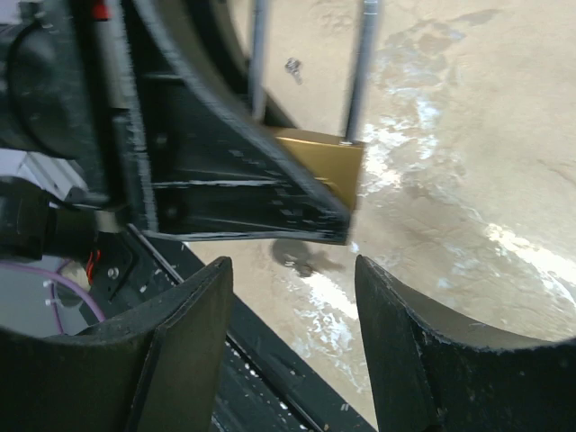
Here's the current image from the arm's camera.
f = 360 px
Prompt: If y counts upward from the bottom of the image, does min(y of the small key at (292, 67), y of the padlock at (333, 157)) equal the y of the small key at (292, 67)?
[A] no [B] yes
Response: [A] no

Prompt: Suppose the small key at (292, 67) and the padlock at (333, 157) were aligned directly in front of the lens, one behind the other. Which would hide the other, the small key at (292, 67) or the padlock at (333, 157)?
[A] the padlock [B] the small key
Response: [A] the padlock

